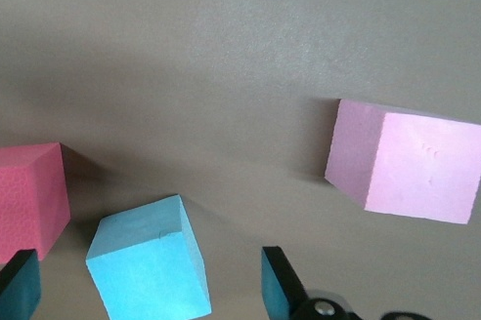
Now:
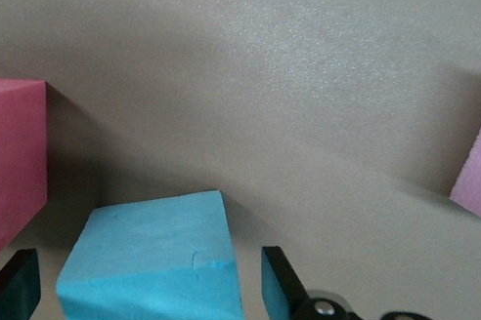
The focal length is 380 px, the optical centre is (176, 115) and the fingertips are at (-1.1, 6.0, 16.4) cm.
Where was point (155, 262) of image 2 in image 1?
[140, 240]
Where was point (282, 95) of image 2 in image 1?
[207, 130]
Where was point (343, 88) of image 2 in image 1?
[244, 120]
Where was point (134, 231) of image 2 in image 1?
[127, 226]
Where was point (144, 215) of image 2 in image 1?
[133, 216]
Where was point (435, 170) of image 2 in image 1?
[311, 161]
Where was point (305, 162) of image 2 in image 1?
[229, 169]
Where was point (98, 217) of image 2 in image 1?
[105, 222]
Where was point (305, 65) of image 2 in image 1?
[218, 110]
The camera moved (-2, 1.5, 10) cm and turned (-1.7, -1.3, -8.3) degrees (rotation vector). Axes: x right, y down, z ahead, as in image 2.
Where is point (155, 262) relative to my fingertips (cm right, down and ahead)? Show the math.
Match in image 1: (140, 240)
Lens distortion: small
Corrected for the turn = (140, 240) rotated by (1.7, 1.3, 8.3) degrees = (132, 222)
Disparity in y = 222 - 262 = -40 px
Pixels from centre = 222 - 115 = 107 px
Depth = (focal length * move down - pixels from centre * move ahead) / disparity = (380 * 1.5 - 107 * 10) / (-40) = (570 - 1070) / (-40) = -500 / (-40) = 12.5 cm
Right of the camera = (x - centre x) * depth / focal length = (155 - 176) * 12.5 / 380 = -0.7 cm
Down from the camera = (y - centre y) * depth / focal length = (262 - 115) * 12.5 / 380 = 4.8 cm
Offset = (right, down, depth) - fingertips = (-0.7, 4.8, 12.5) - (-1.1, 6.0, 16.4) = (0.4, -1.2, -3.9) cm
Between the fingers? maybe
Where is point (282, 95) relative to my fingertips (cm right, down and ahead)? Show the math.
Match in image 1: (207, 130)
Lens distortion: small
Corrected for the turn = (207, 130) rotated by (1.7, 1.3, 8.3) degrees = (214, 124)
Disparity in x = 214 - 282 = -68 px
Pixels from centre = 214 - 176 = 38 px
Depth = (focal length * move right - pixels from centre * move ahead) / disparity = (380 * (-2) - 38 * 10) / (-68) = (-760 - 380) / (-68) = -1140 / (-68) = 16.8 cm
Right of the camera = (x - centre x) * depth / focal length = (282 - 176) * 16.8 / 380 = 4.7 cm
Down from the camera = (y - centre y) * depth / focal length = (95 - 115) * 16.8 / 380 = -0.9 cm
Offset = (right, down, depth) - fingertips = (4.7, -0.9, 16.8) - (-1.1, 6.0, 16.4) = (5.8, -6.9, 0.4) cm
Between the fingers? no
